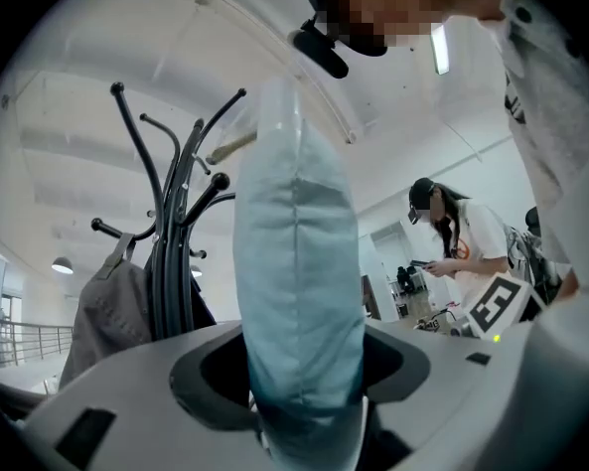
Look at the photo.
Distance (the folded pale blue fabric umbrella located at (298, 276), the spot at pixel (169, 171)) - 33.7 cm
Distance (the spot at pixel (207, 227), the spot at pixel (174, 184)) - 449.6 cm
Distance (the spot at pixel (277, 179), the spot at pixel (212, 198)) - 13.0 cm
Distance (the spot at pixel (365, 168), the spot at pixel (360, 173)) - 12.4 cm
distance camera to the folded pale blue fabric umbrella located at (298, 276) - 6.7 cm
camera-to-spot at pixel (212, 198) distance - 16.7 cm
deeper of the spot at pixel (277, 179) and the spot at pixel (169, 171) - the spot at pixel (169, 171)
